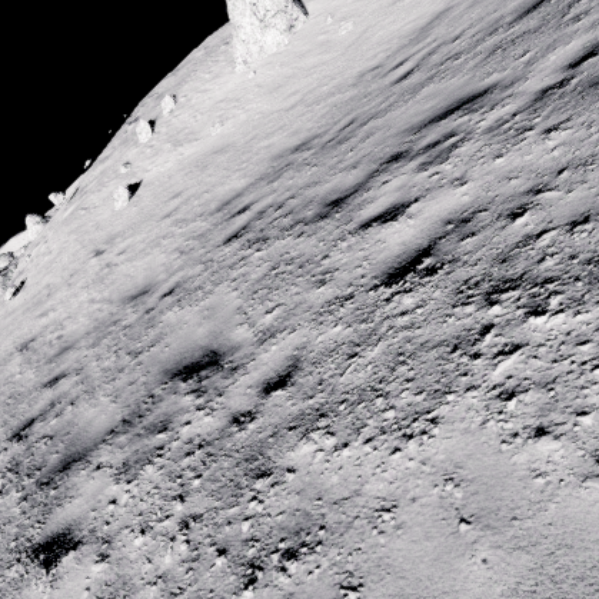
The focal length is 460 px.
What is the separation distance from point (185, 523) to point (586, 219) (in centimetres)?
318

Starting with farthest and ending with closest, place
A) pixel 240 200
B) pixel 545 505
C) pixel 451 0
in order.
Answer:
pixel 451 0
pixel 240 200
pixel 545 505

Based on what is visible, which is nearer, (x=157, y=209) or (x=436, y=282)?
(x=436, y=282)

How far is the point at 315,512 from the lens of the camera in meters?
2.37

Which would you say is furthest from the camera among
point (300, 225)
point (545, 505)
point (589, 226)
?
point (300, 225)

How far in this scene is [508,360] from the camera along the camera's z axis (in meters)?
2.31

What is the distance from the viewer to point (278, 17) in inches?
588

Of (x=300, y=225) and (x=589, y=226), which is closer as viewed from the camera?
(x=589, y=226)

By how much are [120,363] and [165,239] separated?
13.7 ft

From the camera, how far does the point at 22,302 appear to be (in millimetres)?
14342

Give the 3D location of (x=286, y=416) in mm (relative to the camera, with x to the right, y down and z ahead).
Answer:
(-89, 833, 3170)

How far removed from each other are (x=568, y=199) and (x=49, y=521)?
4.90m

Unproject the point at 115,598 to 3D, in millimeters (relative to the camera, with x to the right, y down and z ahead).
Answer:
(-1177, 1912, 2803)

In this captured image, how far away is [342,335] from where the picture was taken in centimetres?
349

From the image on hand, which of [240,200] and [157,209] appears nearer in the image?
[240,200]

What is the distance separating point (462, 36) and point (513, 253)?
6.24 m

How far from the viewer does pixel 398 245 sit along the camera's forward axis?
3975 mm

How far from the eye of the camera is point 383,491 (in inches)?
86.4

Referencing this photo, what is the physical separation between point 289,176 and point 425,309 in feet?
17.5

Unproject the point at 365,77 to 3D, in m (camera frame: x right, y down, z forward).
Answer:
(1.39, -4.61, 9.98)

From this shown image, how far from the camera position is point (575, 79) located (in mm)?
4218

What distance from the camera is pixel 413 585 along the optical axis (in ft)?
5.78

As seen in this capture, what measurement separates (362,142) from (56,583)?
20.4 feet
